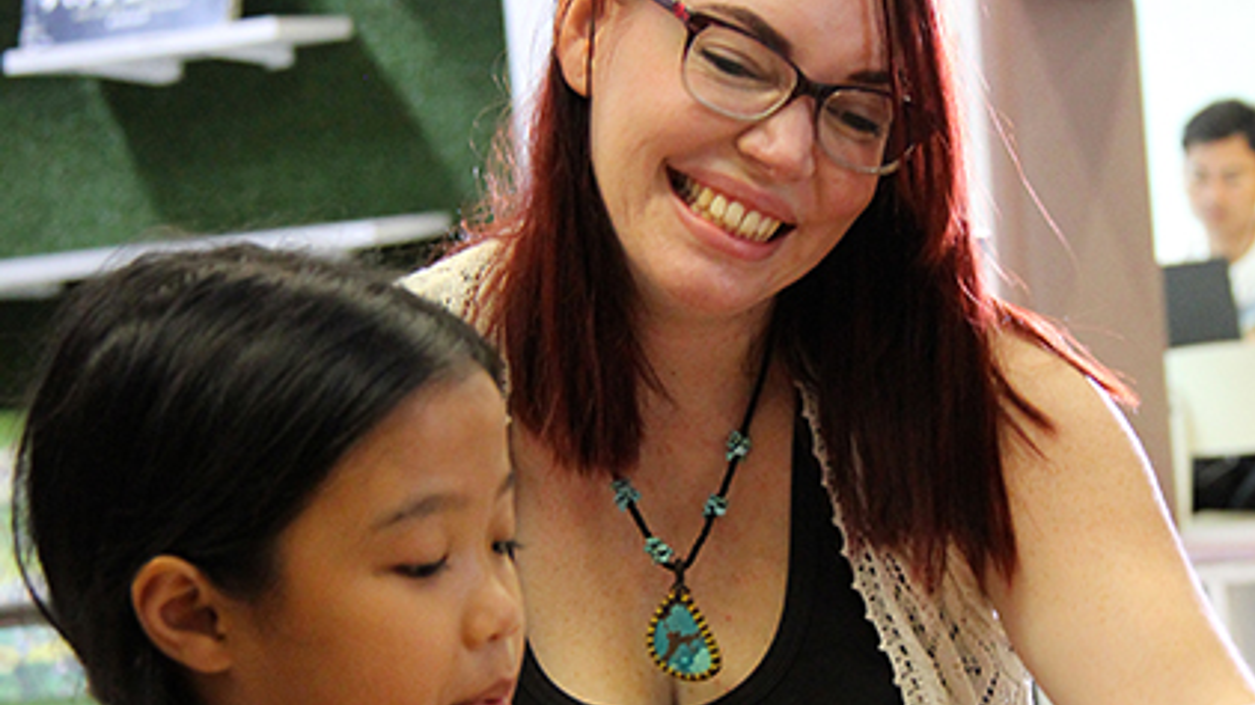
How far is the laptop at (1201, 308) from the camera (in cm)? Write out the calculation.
Edges: (1195, 261), (1204, 344)
Physical span ≈ 21.7 cm
Apparent span = sqrt((1204 - 1195)^2 + (344 - 261)^2) = 83 px
Focal length ≈ 2290 px
Depth = focal length * physical span / apparent span = 2290 * 21.7 / 83 = 598.7 cm
